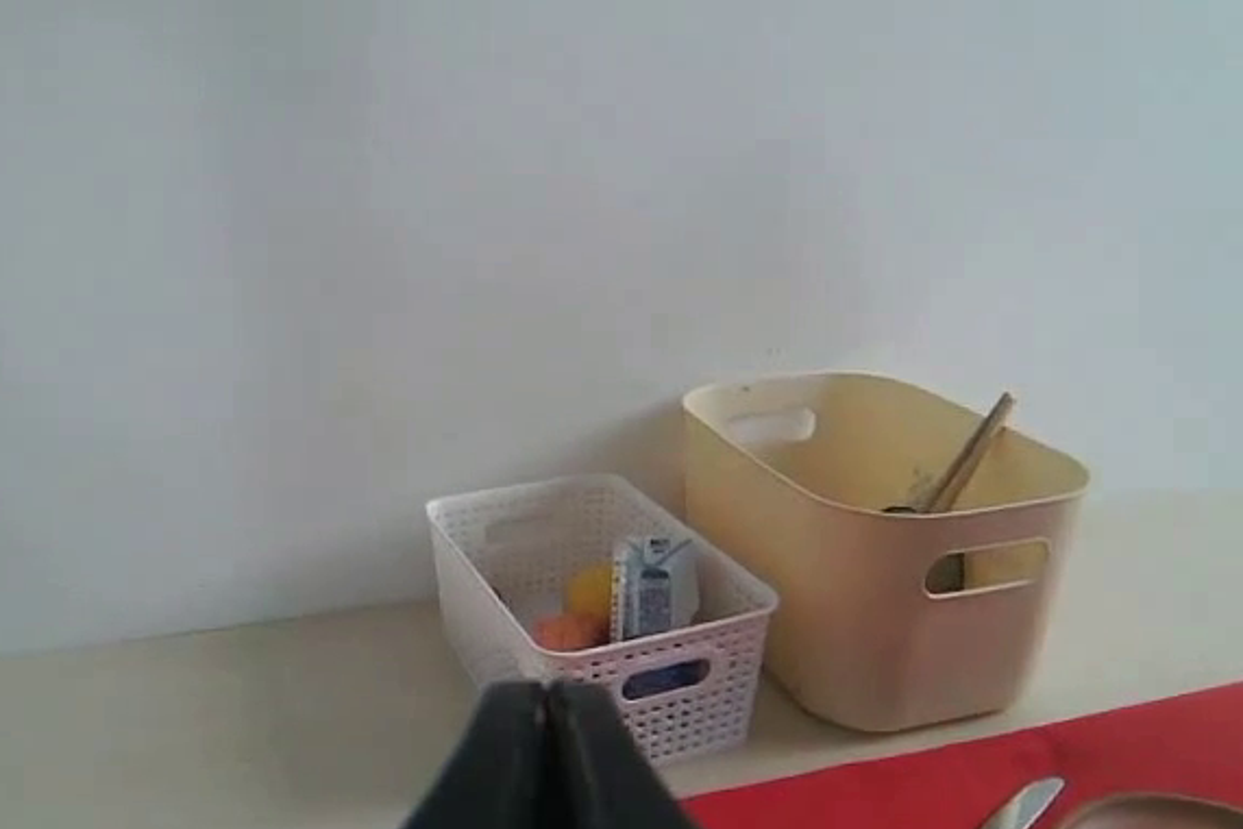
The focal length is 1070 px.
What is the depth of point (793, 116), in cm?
70.1
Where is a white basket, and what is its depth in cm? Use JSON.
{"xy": [519, 538], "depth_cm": 74.0}
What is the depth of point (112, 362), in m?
0.642
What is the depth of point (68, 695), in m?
0.655
